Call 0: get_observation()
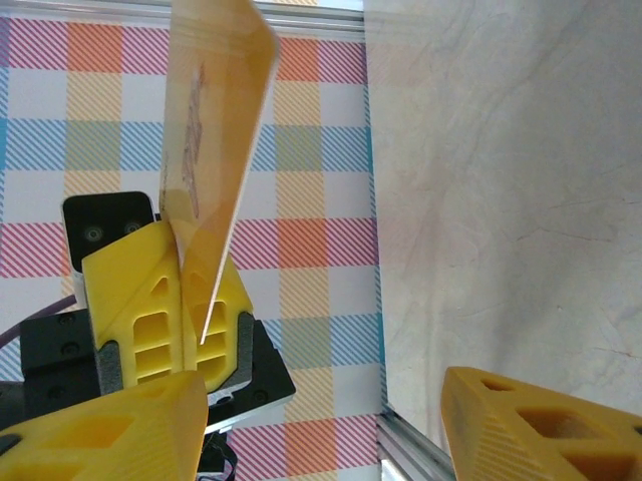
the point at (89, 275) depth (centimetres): 12.7
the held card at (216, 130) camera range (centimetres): 7.5
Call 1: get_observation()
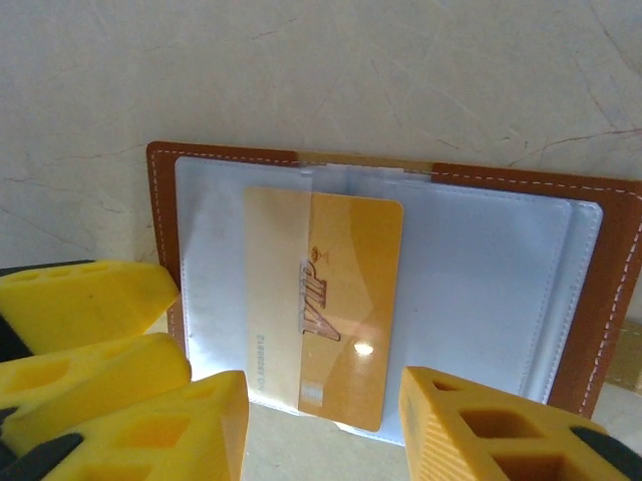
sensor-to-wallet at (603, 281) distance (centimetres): 11.2
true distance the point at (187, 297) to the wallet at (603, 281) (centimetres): 14.1
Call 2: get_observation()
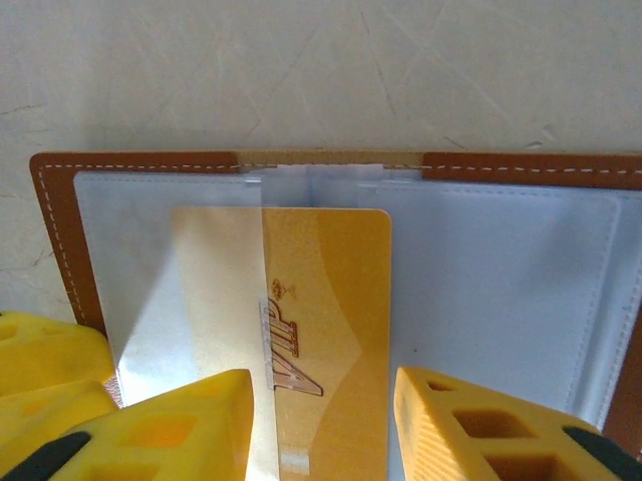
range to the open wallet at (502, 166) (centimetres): 8.4
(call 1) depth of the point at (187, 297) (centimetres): 15.6
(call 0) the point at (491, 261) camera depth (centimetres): 35.7
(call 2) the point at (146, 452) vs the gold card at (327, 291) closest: point at (146, 452)
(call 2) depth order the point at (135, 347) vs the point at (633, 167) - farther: point at (135, 347)
